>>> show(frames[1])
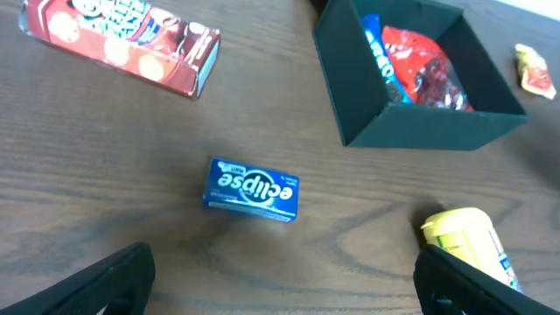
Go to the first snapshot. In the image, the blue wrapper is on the right.
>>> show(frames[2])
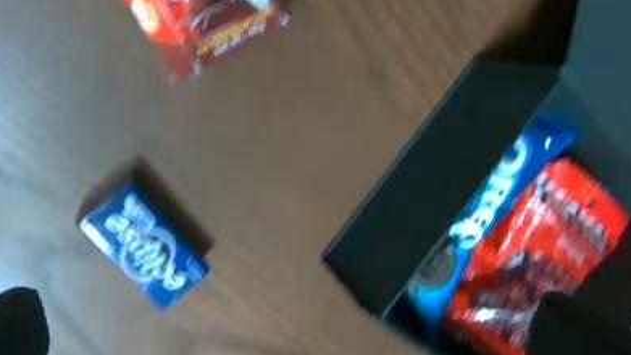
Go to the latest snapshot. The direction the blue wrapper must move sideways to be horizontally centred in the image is right.
